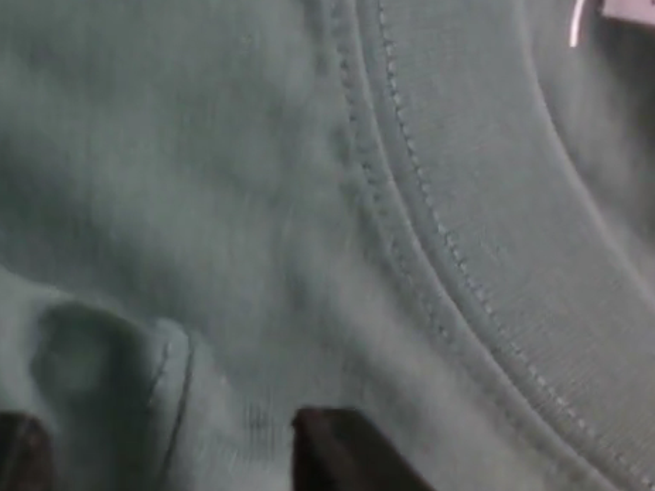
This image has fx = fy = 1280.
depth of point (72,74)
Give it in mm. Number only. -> 154
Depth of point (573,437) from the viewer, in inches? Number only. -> 7.1
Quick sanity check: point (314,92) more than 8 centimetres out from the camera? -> yes
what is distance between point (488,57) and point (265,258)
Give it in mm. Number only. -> 39
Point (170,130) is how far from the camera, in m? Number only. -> 0.159
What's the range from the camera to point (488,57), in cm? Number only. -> 17.1
